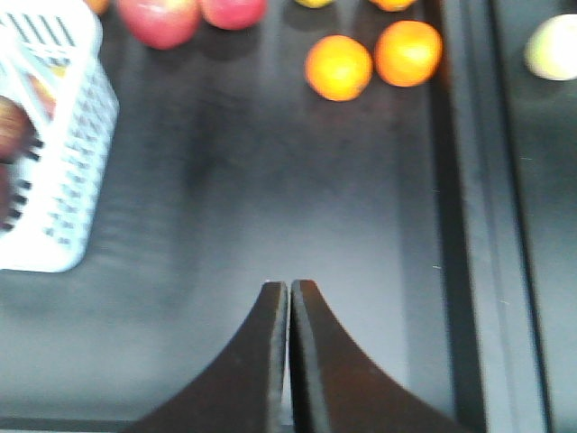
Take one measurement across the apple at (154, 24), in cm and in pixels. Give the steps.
True size ≈ 8.5 cm
Edges: (126, 24), (198, 24)
Size in the image = 198 - 126 = 72 px
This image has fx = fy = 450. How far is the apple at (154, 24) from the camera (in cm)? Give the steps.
Depth = focal length * true size / size in the image = 450 * 8.5 / 72 = 53.1 cm
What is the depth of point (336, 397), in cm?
6.8
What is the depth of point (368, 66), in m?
0.531
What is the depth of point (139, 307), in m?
0.473
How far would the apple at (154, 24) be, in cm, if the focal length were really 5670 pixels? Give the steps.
Depth = focal length * true size / size in the image = 5670 * 8.5 / 72 = 669.4 cm
